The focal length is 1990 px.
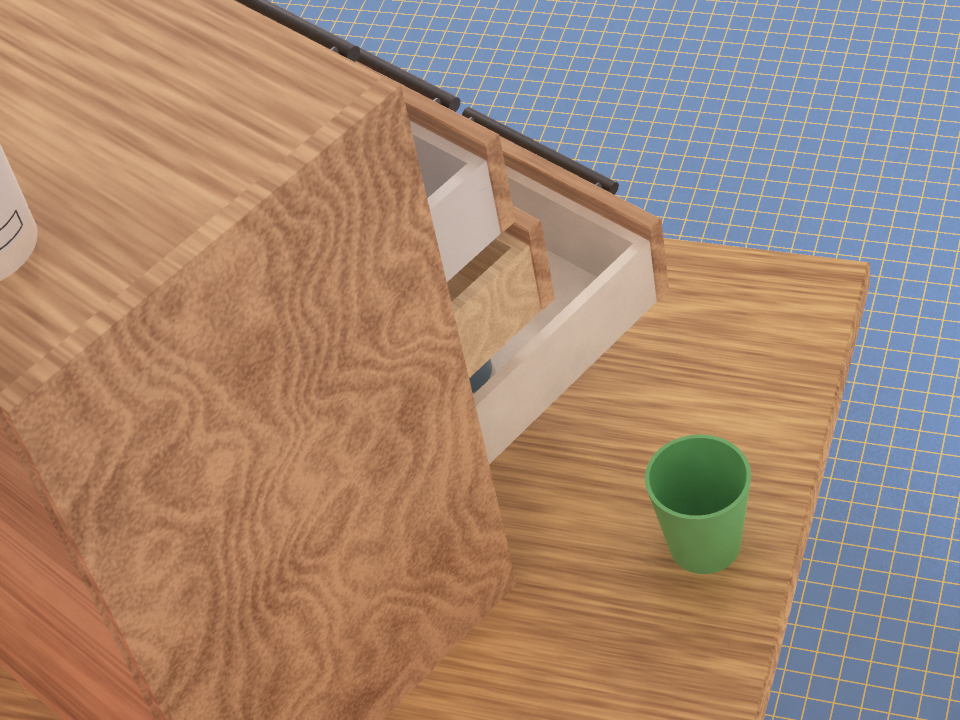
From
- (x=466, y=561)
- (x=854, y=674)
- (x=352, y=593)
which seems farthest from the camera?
(x=854, y=674)

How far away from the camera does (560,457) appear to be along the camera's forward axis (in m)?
1.464

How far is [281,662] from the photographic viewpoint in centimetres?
121.3

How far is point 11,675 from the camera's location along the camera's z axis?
1.407 m

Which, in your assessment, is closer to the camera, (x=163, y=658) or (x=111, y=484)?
(x=111, y=484)

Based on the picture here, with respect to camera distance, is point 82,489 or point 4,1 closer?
point 82,489

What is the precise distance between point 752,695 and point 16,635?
48.2cm

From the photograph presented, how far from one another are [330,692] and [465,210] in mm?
327

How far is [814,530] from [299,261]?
132.6 centimetres

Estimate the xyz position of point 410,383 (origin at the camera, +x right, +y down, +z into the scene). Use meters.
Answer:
(-0.041, 0.014, 1.181)

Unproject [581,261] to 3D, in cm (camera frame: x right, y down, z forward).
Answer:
(7.3, -7.1, 143.1)

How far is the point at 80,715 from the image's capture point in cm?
131.7

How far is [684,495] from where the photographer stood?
1390 mm

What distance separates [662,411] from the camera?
1.478 metres

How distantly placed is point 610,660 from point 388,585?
0.176 metres

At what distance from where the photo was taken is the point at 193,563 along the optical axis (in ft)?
3.608

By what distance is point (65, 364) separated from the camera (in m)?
0.951
